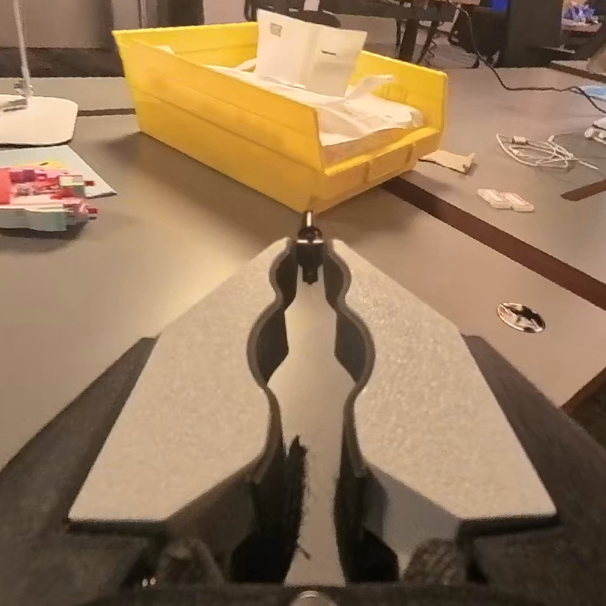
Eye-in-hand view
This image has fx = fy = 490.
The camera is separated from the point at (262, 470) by 7 centimeters.
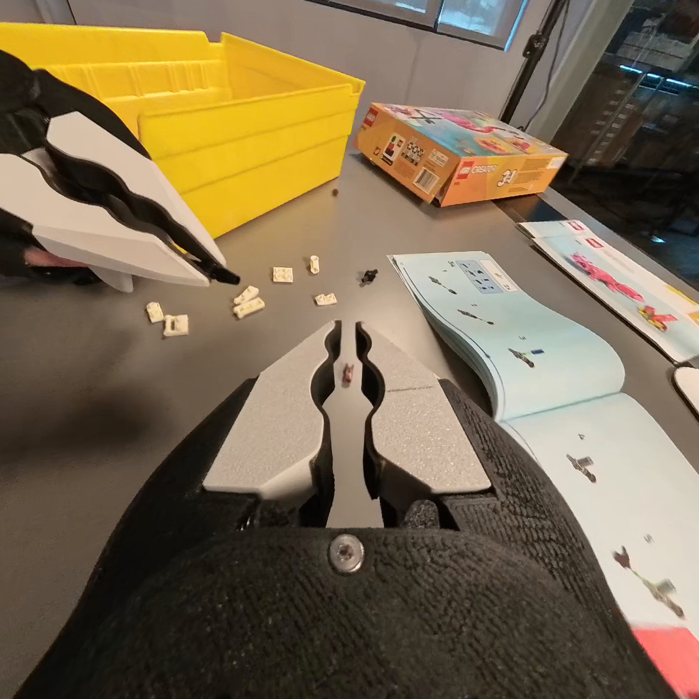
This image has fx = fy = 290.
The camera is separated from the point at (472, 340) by 22 centimeters.
